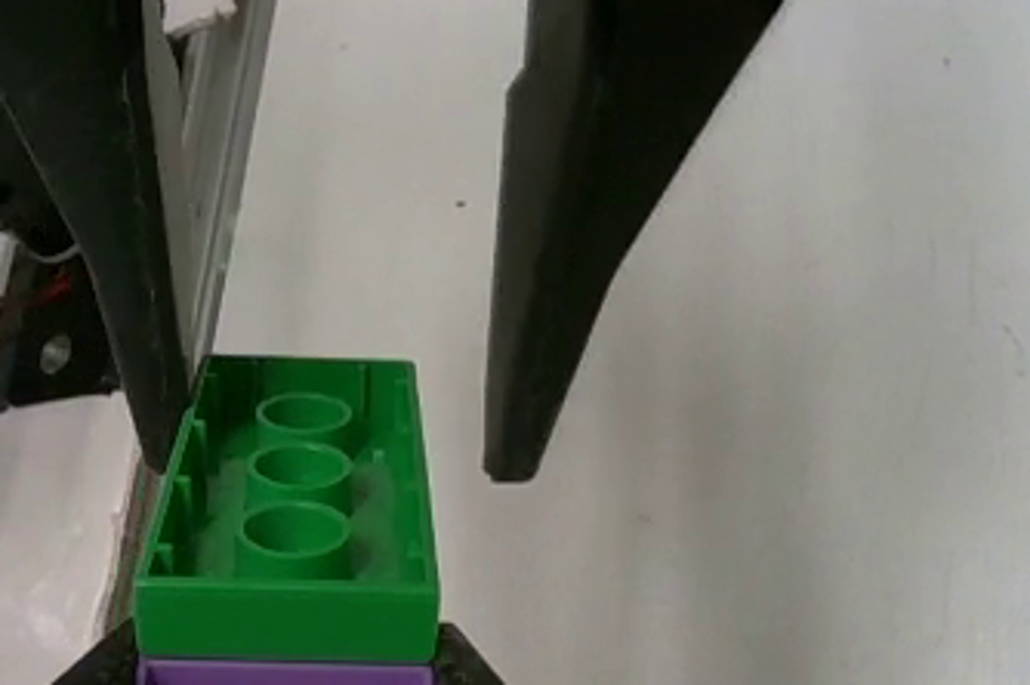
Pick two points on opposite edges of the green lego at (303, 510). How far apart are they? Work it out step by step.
True size ~ 3.1 cm
Opposite edges: (158, 510), (427, 510)
Size in pixels = 427 - 158 = 269 px
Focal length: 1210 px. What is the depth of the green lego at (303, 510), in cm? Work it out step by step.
Distance = focal length * true size / size in pixels = 1210 * 3.1 / 269 = 13.9 cm
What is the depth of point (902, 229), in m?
0.369
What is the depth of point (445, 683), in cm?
12.4
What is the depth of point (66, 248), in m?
0.583
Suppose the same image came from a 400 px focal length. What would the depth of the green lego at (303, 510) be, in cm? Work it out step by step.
Distance = focal length * true size / size in pixels = 400 * 3.1 / 269 = 4.6 cm
